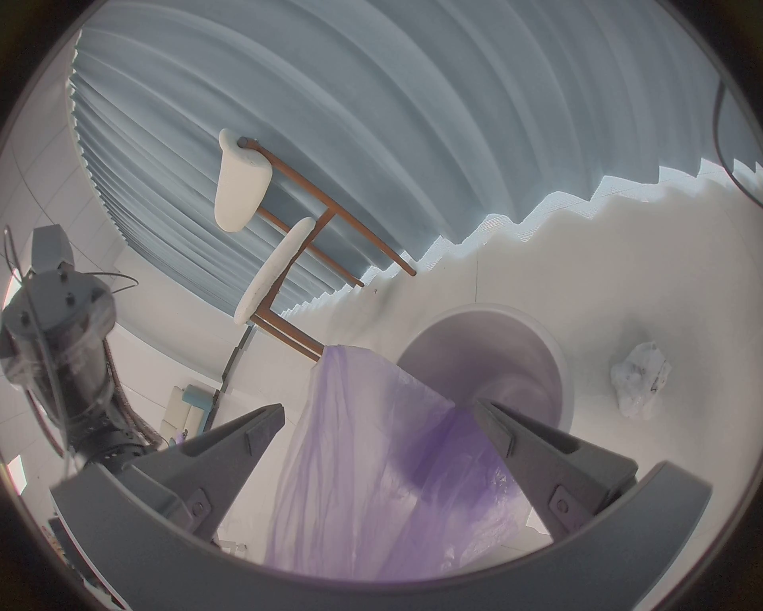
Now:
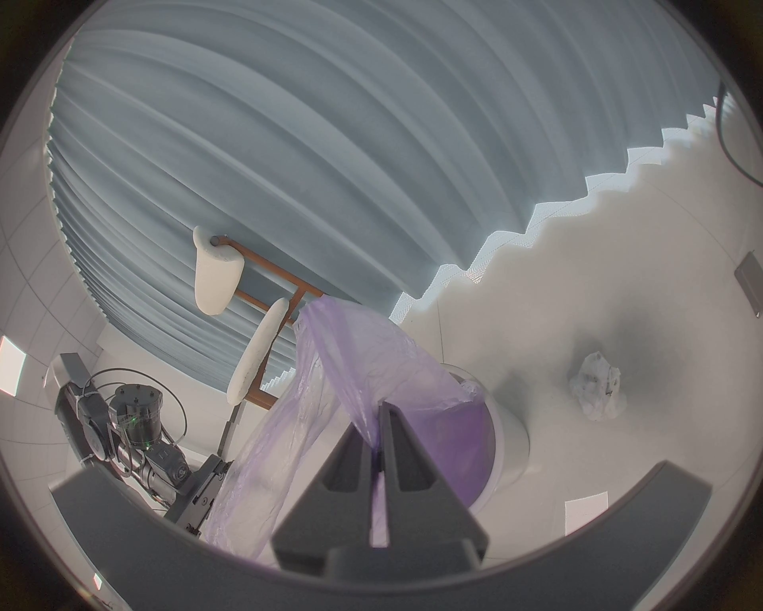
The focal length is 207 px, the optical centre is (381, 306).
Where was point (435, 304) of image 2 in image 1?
[474, 254]
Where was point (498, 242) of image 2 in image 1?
[558, 204]
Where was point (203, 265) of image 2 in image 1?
[226, 170]
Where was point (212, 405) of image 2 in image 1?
[221, 329]
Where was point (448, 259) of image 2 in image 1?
[500, 209]
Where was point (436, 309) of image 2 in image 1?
[475, 260]
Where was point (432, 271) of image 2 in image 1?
[478, 217]
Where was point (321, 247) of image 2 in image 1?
[361, 167]
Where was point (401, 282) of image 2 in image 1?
[443, 221]
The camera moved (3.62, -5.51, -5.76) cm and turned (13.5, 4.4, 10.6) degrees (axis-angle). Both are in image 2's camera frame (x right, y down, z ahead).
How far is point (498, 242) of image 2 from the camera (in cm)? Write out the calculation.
Match in image 1: (558, 204)
Lens distortion: too large to triangulate
Depth by eye ~ 64.0 cm
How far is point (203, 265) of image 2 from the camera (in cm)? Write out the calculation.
Match in image 1: (226, 170)
Lens distortion: too large to triangulate
Depth by eye ~ 60.7 cm
